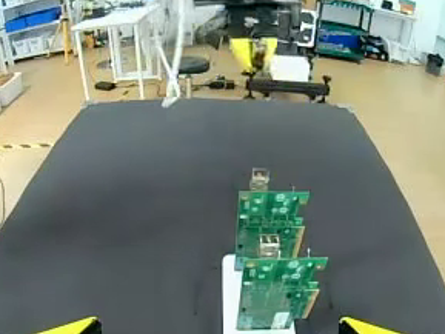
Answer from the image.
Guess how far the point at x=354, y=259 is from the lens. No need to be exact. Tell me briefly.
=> Maybe 41 cm.
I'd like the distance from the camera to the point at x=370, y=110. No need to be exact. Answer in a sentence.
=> It's about 259 cm away.
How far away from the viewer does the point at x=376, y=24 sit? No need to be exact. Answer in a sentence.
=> It's about 395 cm away.
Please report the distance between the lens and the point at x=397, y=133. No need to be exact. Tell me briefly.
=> Maybe 230 cm.
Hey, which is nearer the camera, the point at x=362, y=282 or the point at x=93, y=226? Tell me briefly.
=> the point at x=362, y=282
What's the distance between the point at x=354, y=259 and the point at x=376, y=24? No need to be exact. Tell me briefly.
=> Looks like 462 cm.
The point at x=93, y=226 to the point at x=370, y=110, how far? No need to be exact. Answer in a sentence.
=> I'd say 265 cm.
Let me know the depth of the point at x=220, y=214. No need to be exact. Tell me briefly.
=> About 48 cm.
